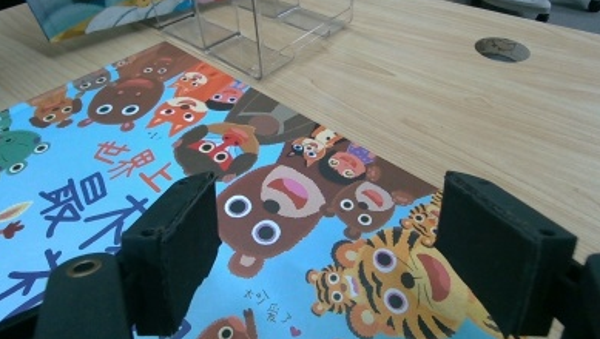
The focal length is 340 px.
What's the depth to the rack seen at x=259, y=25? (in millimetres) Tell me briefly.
Looking through the camera, the rack seen at x=259, y=25 is about 264mm away.

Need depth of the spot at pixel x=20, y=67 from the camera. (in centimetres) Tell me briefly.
The estimated depth of the spot at pixel x=20, y=67 from the camera is 34.0cm.

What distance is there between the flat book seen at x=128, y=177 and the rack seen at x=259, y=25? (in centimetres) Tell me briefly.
Straight-line distance, the flat book seen at x=128, y=177 to the rack seen at x=259, y=25: 16.7cm.

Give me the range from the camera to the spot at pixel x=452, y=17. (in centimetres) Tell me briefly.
The spot at pixel x=452, y=17 lies at roughly 37.8cm from the camera.

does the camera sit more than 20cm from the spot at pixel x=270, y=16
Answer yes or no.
yes

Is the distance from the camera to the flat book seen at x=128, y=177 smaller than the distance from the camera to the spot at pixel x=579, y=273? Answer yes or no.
no

